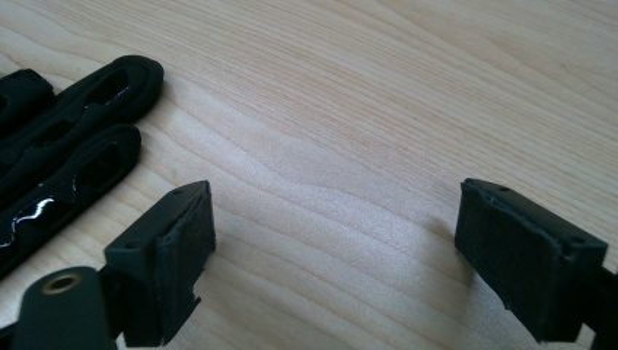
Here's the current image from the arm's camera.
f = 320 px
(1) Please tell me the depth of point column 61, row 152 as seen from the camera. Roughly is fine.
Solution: Point column 61, row 152 sits about 11 cm away.
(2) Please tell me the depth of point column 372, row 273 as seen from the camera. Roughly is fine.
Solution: Point column 372, row 273 sits about 10 cm away.
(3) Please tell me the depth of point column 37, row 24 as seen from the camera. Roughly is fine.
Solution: Point column 37, row 24 sits about 16 cm away.
